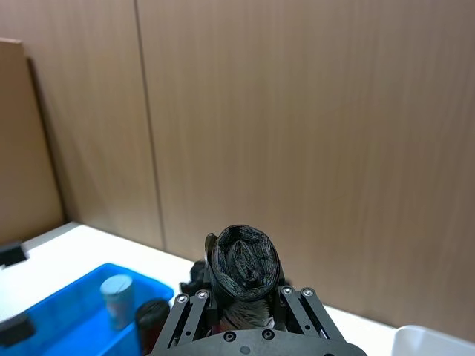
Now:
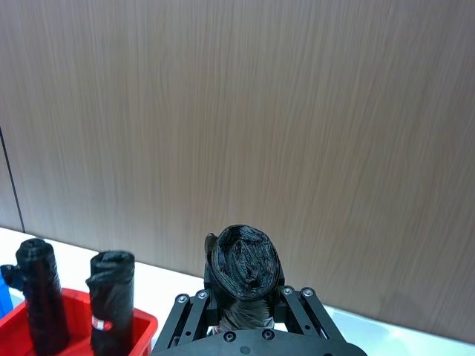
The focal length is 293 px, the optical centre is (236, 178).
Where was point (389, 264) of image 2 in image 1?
out of view
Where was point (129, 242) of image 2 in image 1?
hidden
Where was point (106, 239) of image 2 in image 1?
hidden
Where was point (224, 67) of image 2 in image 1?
[365, 102]
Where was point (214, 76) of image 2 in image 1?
[354, 110]
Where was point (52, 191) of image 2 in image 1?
[192, 217]
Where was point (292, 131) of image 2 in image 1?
[441, 160]
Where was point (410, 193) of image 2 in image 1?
out of view
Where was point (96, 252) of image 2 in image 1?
hidden
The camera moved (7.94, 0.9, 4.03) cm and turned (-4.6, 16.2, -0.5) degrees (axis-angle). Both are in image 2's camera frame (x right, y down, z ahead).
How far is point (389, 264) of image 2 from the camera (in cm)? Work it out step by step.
Same point in image 1: out of view, so can't triangulate
Estimated depth ~ 44.0 cm
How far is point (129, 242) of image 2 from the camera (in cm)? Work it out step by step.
Same point in image 1: hidden, so can't triangulate
Estimated depth ~ 55.9 cm
